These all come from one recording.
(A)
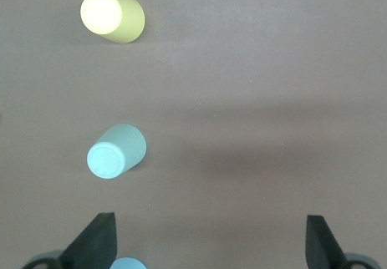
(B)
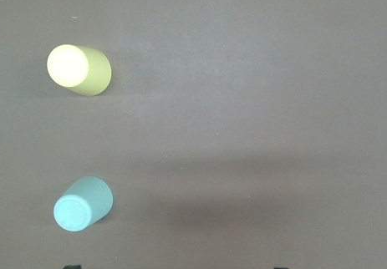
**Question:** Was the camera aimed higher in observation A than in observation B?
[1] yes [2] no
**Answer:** [2] no

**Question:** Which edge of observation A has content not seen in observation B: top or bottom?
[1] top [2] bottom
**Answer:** [2] bottom

